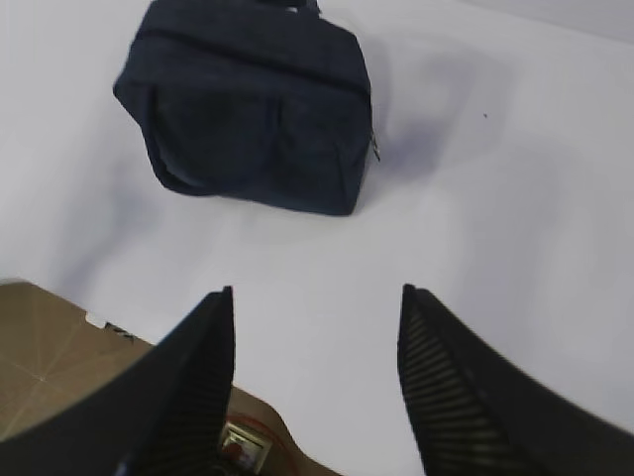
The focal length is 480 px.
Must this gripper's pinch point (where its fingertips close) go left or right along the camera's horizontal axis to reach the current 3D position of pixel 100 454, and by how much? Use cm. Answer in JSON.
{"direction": "left", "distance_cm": 2.5}

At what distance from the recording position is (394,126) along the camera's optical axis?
23.47 inches

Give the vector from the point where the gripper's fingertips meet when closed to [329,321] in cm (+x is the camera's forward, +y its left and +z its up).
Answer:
(37.9, -1.2, -7.9)

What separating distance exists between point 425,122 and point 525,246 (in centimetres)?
18.9

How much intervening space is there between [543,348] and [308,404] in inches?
9.12

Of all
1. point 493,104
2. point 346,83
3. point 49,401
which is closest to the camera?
point 346,83

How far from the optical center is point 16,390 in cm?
127.9

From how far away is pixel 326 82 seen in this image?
414 mm

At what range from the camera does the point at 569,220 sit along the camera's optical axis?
0.52m

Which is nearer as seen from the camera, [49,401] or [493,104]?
[493,104]

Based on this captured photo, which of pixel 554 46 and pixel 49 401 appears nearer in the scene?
pixel 554 46

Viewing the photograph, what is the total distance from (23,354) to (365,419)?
121.2cm

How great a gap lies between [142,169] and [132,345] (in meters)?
0.86

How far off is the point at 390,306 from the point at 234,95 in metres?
0.26

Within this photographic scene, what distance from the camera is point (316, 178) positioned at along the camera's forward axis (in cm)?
48.1

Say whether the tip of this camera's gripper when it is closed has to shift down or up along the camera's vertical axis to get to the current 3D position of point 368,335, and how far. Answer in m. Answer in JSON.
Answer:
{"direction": "down", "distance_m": 0.091}

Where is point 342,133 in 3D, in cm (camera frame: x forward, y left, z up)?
(43.2, -2.1, 7.7)

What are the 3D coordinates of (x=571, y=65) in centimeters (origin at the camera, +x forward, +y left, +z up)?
(61.1, -31.4, 19.2)

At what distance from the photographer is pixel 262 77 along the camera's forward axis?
40.9 centimetres

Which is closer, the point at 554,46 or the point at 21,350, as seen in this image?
the point at 554,46

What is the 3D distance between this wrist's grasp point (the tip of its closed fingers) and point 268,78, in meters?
0.33

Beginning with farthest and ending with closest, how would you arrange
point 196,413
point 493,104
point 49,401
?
point 49,401
point 493,104
point 196,413

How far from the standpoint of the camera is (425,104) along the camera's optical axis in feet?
1.99

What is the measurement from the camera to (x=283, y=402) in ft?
1.54

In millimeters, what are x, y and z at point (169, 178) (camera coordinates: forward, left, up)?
(477, 146, 40)

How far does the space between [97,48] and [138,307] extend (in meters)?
0.39

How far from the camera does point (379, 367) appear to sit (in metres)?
0.48
